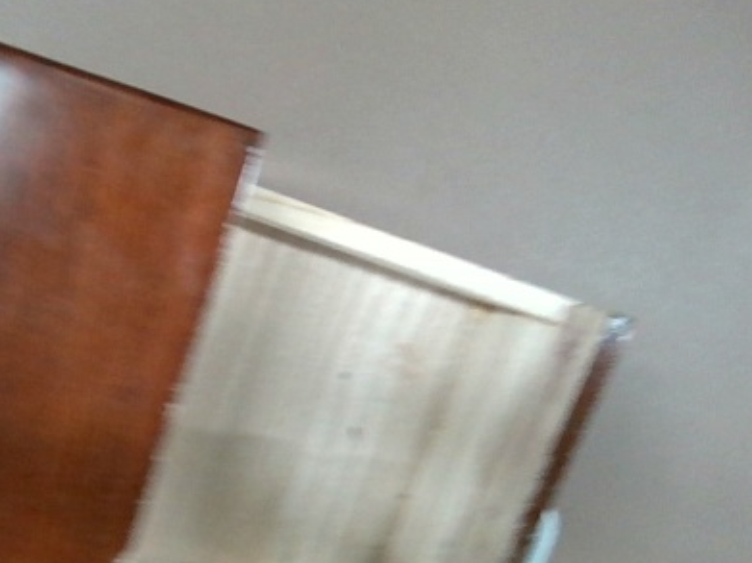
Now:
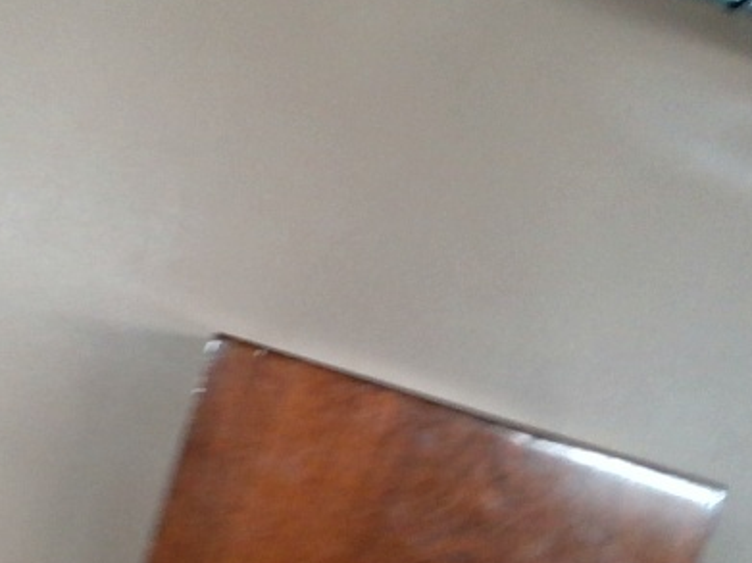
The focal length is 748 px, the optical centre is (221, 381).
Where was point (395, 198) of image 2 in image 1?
out of view
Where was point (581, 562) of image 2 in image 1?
[39, 253]
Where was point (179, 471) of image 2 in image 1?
out of view
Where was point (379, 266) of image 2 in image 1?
out of view
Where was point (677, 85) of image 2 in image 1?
out of view
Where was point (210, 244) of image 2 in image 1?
out of view
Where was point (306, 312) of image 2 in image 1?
out of view
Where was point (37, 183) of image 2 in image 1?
out of view
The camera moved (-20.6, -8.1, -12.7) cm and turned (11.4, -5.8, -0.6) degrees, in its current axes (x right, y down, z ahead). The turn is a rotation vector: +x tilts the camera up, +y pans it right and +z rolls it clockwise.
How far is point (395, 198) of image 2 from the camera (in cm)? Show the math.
Same point in image 1: out of view, so can't triangulate
Depth by eye ≈ 57.2 cm
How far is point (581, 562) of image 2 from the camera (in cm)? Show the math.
Same point in image 1: (39, 253)
Lens distortion: small
Corrected for the turn = (39, 253) rotated by (-11.4, 5.8, 0.6) degrees = (120, 403)
Parallax in x = 120 - 581 = -461 px
Pixels from centre = 120 - 221 = -101 px
Depth = (focal length · move right - pixels from centre · move ahead) / parallax = (748 · (-20.6) - (-101) · (-12.7)) / (-461) = (-15408.8 - 1282.7) / (-461) = -16691.5 / (-461) = 36.2 cm
